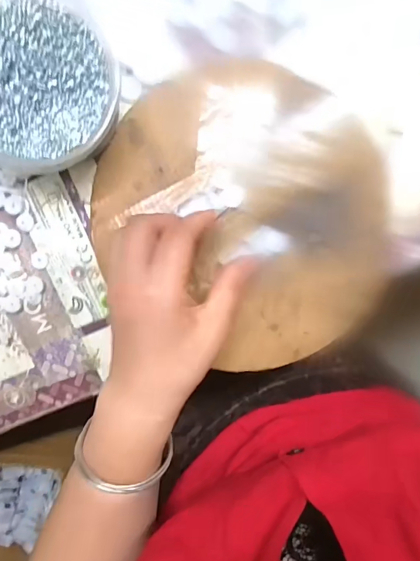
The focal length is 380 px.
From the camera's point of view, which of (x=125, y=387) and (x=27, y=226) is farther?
(x=27, y=226)

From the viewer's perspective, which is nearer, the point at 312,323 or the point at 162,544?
the point at 162,544

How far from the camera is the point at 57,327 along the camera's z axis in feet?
1.015

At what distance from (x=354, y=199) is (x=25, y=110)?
232mm

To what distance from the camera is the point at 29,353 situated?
31.2 centimetres

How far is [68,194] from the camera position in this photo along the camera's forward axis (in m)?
0.304

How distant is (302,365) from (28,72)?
1.141 ft

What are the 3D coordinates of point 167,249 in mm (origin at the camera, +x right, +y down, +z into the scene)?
(-25, -18, 239)

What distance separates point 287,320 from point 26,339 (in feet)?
0.677

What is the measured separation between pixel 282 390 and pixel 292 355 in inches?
3.68

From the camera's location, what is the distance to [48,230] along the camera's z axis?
12.03 inches

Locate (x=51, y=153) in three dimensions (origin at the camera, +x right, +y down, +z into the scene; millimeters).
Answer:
(-99, -79, 259)

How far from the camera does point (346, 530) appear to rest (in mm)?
178

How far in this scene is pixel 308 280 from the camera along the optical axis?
299mm

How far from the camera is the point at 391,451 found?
22.3 centimetres

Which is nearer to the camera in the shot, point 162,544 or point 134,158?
point 162,544

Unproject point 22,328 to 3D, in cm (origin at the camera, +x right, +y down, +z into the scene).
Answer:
(-14.5, 3.9, 31.0)

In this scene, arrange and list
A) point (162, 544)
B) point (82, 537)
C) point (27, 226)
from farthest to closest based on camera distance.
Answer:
1. point (27, 226)
2. point (82, 537)
3. point (162, 544)

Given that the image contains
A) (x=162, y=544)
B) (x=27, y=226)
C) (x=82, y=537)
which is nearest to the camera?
(x=162, y=544)

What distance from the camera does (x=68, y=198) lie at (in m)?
0.305

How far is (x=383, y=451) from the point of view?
22.5cm

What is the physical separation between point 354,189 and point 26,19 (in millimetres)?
240

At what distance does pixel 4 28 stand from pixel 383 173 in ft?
0.871
